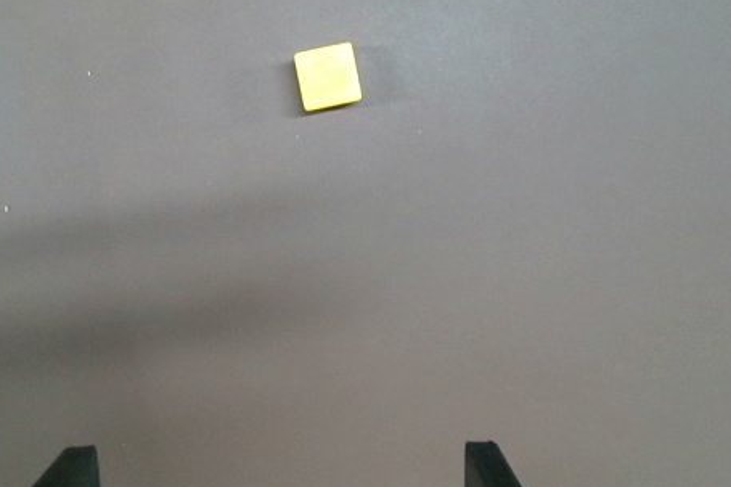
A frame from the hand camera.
So is the small yellow cube block left of the fingers, or right of them? Format: JSON
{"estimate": "right"}
How far forward must the end effector still travel before its fingertips draw even with the small yellow cube block (cm)? Format: JSON
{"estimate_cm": 38.4}
Does the robot need to move its hand up or down, as its camera sees things, to point at the small yellow cube block? Format: JSON
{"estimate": "up"}
